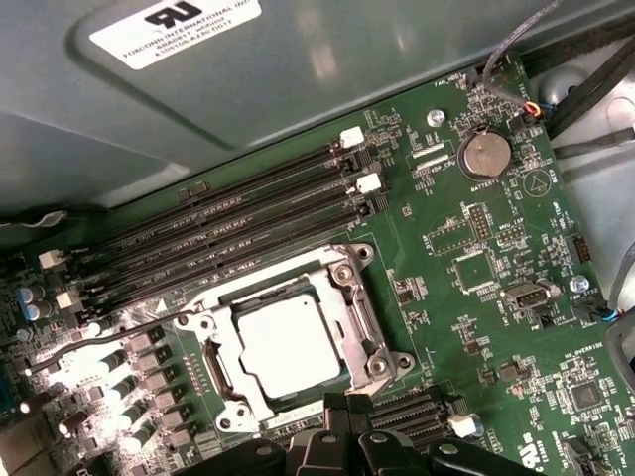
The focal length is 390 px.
So how far is the thin locking lever located at <110, 336> from the point at <603, 432>, in millimeters? Roughly is fine. Spell it out.
Answer:
two hundred forty-three millimetres
Tell me the distance from the camera to the thin locking lever located at <110, 336>. Give it in millimeters. Roughly is fine. Spell it out.
Answer:
one hundred ninety-four millimetres
Determine whether the green motherboard located at <476, 298> is positioned at a distance of less than 80 millimetres from the camera.
Answer:
nope
Find the real distance, not the image one, between the green motherboard located at <476, 298> and the cpu cover located at <349, 310>. Give it in millimeters. Roughly is fine. Spell it out.
Answer:
sixty millimetres
Which is further off, the round coin cell battery located at <485, 155> or the point at <111, 113>?
Answer:
the round coin cell battery located at <485, 155>
What's the distance from my viewpoint to the cpu cover located at <349, 310>, in millimeters? Roughly is fine. Spell it out.
Answer:
one hundred eighty millimetres
What's the camera depth reading for the point at <183, 217>, in millimeters? Roughly is fine. Spell it out.
Answer:
one hundred eighty-eight millimetres
